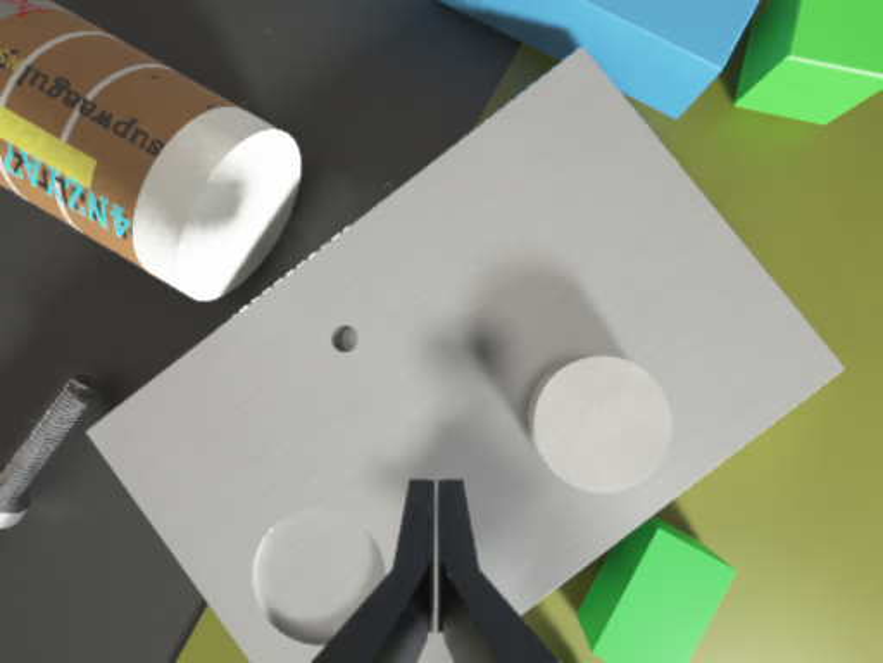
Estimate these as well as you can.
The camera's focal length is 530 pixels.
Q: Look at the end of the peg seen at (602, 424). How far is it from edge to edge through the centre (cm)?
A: 4.0
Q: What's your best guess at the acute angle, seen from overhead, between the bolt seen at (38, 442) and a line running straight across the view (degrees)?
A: 53
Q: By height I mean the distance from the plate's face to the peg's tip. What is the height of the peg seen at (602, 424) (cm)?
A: 1.5
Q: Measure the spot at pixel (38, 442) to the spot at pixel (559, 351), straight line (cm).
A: 18.6
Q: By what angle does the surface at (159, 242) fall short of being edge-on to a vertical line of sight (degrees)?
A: 53
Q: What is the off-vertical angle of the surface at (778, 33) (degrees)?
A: 0
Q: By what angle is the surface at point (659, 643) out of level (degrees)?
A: 0
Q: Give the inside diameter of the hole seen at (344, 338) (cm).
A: 0.9
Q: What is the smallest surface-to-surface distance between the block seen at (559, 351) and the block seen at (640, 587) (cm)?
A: 0.4
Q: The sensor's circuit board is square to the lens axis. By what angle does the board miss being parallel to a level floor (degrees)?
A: 3
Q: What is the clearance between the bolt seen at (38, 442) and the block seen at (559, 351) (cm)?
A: 1.2
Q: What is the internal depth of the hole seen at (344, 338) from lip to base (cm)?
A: 1.3
